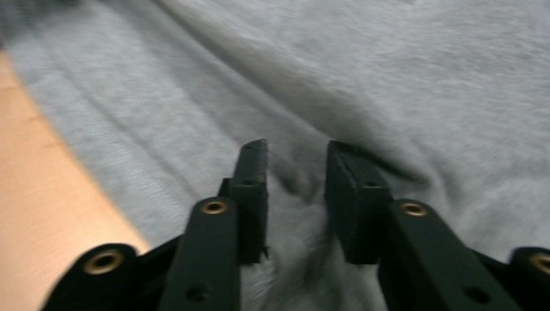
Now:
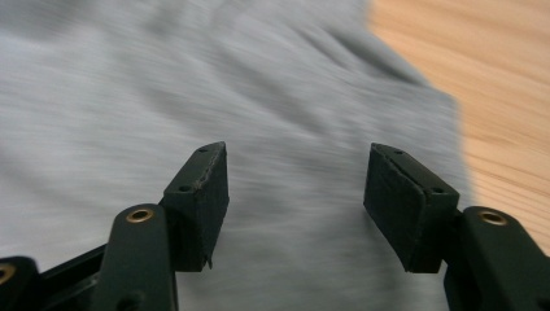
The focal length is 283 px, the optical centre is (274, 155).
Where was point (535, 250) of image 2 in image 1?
on the gripper
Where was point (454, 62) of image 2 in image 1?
out of view
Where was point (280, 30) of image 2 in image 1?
out of view
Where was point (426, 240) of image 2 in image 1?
on the gripper
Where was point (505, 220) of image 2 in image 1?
on the gripper
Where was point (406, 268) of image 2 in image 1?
on the gripper
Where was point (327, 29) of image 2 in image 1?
out of view
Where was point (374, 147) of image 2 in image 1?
on the gripper
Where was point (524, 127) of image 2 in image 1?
out of view
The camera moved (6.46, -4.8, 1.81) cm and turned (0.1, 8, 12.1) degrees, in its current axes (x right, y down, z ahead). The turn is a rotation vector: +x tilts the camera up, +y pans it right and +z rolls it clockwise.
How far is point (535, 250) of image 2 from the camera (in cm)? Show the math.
In image 1: it moves with the camera, so can't triangulate
Depth ≈ 5.5 cm
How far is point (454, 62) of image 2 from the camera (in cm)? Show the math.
In image 1: out of view, so can't triangulate
Depth ≈ 16.8 cm
